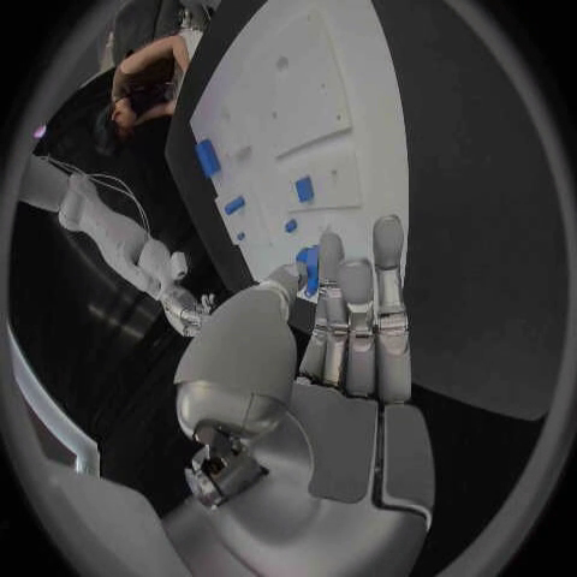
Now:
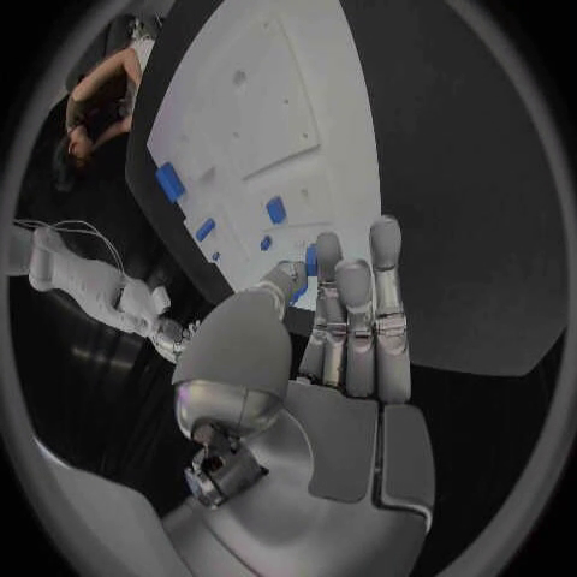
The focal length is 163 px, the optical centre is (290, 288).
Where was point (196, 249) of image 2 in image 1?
[223, 228]
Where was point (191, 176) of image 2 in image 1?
[228, 153]
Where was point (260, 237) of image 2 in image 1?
[285, 218]
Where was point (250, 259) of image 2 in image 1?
[273, 241]
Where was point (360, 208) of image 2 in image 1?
[387, 194]
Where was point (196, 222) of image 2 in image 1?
[226, 200]
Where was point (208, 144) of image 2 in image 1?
[247, 123]
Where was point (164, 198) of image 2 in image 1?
[200, 173]
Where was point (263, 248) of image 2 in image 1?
[288, 230]
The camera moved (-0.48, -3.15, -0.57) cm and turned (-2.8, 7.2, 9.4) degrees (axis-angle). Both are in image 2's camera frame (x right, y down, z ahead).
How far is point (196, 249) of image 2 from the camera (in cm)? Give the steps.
Same point in image 1: (223, 228)
Lens distortion: too large to triangulate
Depth: about 41.5 cm
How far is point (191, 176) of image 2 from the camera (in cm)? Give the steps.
Same point in image 1: (228, 153)
Lens distortion: too large to triangulate
Depth: about 19.8 cm
